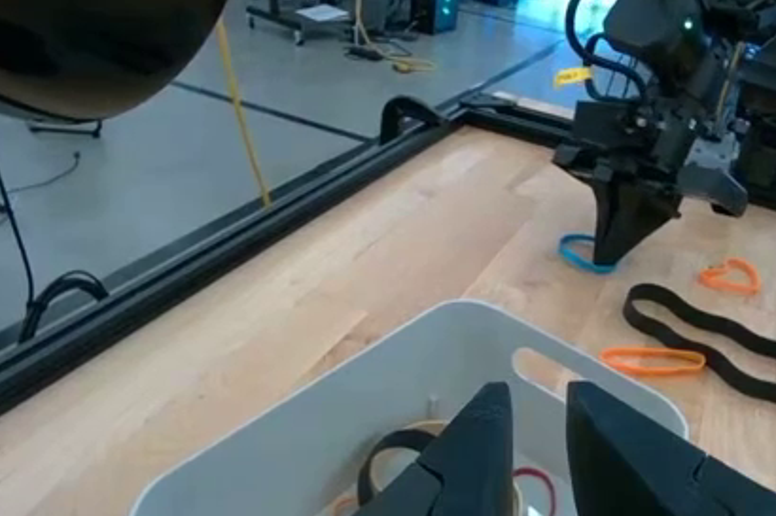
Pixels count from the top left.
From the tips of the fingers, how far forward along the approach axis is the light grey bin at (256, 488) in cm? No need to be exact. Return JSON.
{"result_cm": 11}
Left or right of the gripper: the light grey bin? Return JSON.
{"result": "left"}
